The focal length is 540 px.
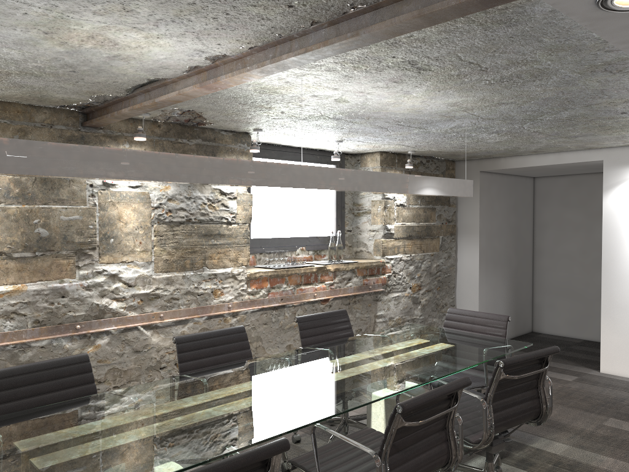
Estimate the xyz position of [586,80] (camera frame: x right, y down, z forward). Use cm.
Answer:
(131, -75, 263)

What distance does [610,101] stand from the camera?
310cm

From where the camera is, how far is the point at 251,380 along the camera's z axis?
261 centimetres

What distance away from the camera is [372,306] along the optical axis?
532 cm

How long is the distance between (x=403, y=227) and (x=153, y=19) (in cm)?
411

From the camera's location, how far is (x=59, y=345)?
10.8 ft

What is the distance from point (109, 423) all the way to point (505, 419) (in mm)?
1814

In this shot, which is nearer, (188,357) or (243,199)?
(188,357)

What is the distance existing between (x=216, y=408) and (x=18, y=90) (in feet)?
6.36

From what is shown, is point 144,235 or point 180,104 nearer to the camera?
point 180,104

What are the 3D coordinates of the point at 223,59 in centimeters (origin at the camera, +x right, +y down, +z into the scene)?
(-38, -74, 227)

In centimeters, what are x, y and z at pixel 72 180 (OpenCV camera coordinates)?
(-148, -34, 334)

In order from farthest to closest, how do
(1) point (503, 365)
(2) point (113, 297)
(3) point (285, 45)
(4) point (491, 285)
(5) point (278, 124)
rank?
(4) point (491, 285)
(5) point (278, 124)
(2) point (113, 297)
(1) point (503, 365)
(3) point (285, 45)

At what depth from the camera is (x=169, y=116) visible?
3.64 meters

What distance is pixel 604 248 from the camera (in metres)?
5.18

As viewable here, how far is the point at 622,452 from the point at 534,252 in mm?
3913

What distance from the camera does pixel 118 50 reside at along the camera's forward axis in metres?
2.15

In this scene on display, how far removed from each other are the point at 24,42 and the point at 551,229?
20.9 ft

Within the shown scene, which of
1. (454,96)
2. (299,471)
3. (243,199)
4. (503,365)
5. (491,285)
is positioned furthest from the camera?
(491,285)

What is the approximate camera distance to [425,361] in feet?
9.68

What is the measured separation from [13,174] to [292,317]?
3065mm

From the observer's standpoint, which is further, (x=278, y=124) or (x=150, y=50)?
(x=278, y=124)

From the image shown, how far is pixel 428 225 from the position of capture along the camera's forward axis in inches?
233
